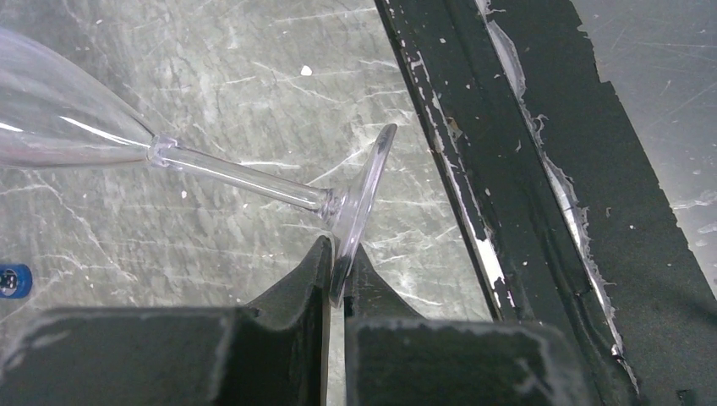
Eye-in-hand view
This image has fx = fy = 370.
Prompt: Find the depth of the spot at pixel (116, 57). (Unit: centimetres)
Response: ~37.6 cm

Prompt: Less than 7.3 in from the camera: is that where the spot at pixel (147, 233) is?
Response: no

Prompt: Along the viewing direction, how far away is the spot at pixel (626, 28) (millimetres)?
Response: ~232 mm

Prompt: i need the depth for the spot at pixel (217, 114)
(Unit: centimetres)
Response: ~33.0 cm

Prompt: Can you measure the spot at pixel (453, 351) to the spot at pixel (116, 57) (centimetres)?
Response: ~46.2 cm

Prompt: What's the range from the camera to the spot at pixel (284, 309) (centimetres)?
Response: ~8.1 cm

